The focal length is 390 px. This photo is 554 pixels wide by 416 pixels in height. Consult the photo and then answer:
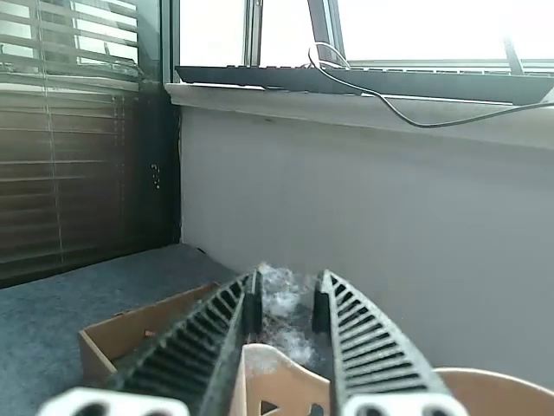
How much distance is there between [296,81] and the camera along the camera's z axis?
0.430 metres

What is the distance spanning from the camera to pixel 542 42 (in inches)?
21.08

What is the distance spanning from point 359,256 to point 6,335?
0.404 metres

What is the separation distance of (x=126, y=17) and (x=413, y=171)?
1.565ft

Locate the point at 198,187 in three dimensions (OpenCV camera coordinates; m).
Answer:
(-0.151, -0.036, 0.668)

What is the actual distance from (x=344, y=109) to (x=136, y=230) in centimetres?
44.0

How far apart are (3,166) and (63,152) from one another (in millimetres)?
77

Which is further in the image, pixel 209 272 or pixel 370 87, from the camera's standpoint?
pixel 209 272

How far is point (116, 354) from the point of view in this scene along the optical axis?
40.6 cm

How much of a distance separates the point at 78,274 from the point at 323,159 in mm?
406

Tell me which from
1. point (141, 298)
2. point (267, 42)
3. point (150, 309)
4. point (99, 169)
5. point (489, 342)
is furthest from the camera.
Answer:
point (267, 42)

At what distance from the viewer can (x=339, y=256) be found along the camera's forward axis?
466 mm

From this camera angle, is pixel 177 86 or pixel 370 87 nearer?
pixel 370 87

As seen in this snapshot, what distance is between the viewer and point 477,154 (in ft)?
1.129

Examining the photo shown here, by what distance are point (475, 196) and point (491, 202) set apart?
0.014 metres

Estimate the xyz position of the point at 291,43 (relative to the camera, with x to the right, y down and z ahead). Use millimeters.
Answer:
(8, -300, 714)

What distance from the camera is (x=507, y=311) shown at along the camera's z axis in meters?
0.352

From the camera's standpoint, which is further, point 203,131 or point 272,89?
point 203,131

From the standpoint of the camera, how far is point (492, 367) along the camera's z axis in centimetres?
36.8

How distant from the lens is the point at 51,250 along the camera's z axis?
57.9 centimetres

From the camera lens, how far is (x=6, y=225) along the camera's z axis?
1.727 feet

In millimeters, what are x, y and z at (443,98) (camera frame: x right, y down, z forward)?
(136, -95, 340)

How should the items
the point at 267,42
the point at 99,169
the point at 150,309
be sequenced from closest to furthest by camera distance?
the point at 150,309 → the point at 99,169 → the point at 267,42
